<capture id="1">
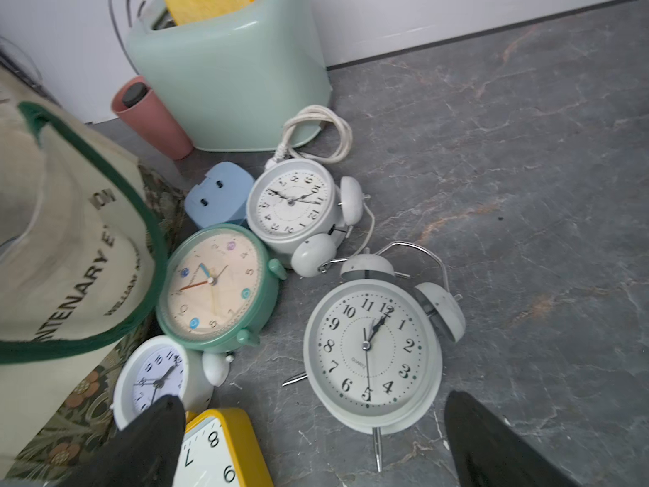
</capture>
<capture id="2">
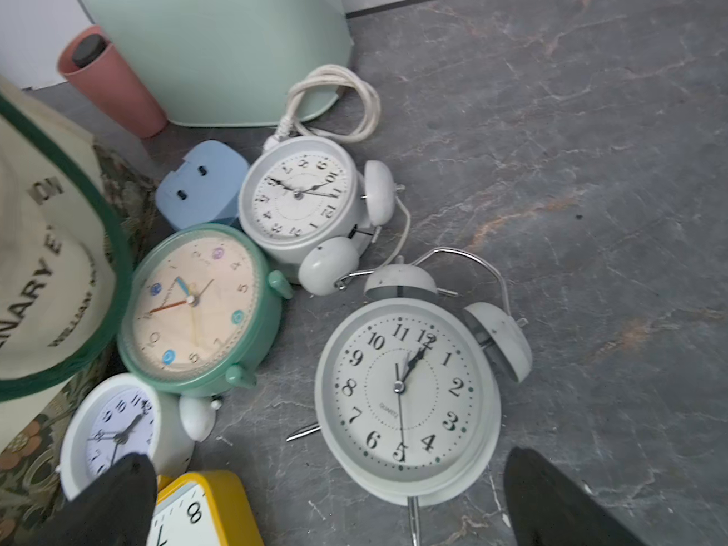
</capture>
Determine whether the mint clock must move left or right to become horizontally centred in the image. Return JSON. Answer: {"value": "right"}
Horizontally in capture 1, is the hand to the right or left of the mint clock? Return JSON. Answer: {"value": "right"}
